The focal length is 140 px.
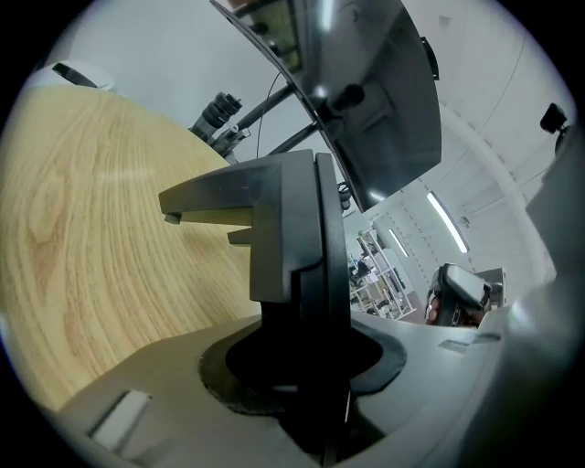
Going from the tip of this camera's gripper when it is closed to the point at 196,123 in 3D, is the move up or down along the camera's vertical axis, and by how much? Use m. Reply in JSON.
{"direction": "up", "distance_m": 0.384}

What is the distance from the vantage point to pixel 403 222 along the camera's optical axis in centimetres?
342.4

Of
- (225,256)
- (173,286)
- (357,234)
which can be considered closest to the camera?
(173,286)

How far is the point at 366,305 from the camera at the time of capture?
3.524m

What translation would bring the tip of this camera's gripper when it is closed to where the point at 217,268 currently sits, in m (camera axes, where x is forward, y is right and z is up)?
(0.015, -0.085, 0.020)

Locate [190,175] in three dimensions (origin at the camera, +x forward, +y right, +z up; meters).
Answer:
(0.152, -0.139, 0.079)

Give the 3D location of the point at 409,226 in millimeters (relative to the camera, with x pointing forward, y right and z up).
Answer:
(3246, 3248, 242)

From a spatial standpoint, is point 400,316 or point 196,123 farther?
point 400,316

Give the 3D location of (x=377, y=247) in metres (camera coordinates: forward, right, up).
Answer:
(4.045, 2.697, -0.404)

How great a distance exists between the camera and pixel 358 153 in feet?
1.688

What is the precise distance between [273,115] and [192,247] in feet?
3.186

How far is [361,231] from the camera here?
99.16 inches

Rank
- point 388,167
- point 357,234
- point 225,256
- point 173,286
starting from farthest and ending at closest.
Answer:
point 357,234
point 388,167
point 225,256
point 173,286

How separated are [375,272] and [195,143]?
4638mm

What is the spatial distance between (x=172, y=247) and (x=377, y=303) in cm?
464.5

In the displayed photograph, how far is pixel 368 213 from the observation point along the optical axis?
328.2 cm

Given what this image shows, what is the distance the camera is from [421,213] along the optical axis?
2603mm

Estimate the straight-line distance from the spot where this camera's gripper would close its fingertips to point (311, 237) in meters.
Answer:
0.067

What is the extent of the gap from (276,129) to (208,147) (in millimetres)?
795

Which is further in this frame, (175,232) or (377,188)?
(377,188)

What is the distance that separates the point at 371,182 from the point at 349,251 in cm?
192.3

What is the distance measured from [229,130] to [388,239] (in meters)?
4.798

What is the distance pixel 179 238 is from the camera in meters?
0.104

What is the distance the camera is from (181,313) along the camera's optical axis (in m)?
0.074

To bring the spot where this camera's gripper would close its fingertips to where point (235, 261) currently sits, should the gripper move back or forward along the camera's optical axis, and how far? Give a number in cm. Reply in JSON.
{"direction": "forward", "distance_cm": 4.1}

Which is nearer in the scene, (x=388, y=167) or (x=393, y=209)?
(x=388, y=167)

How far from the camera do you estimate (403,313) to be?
3.064 m
